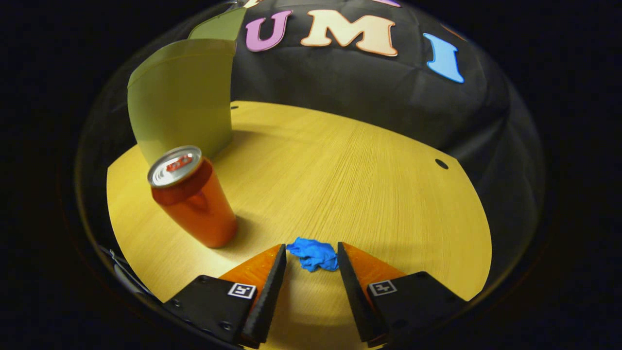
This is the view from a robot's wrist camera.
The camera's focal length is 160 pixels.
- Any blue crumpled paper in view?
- yes
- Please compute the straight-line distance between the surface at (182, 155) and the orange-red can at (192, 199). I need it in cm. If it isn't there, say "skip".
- 4.2 centimeters
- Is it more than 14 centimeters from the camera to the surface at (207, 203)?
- no
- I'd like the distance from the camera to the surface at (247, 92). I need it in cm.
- 55.5 centimeters
